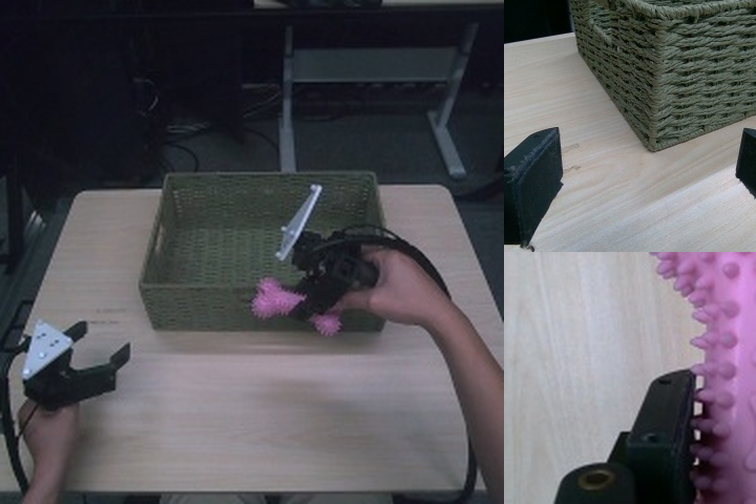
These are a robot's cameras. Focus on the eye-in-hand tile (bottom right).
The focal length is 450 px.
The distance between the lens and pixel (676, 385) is four inches.
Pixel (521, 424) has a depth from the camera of eleven inches.
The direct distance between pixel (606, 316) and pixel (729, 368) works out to eight inches.
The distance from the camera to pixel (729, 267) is three inches.
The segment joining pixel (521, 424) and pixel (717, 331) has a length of eight inches.
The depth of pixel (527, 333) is eleven inches.
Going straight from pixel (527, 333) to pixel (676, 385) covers eight inches.
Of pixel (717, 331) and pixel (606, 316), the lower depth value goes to pixel (717, 331).
